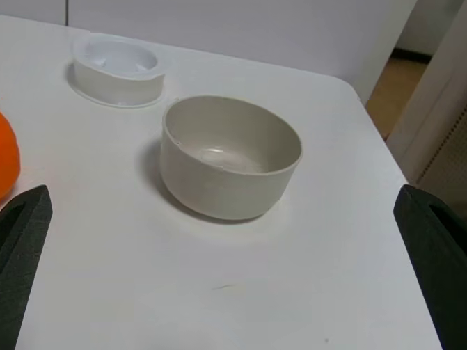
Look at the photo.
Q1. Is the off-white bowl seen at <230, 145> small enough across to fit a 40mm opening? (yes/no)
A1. No

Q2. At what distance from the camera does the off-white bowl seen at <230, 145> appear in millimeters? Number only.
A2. 425

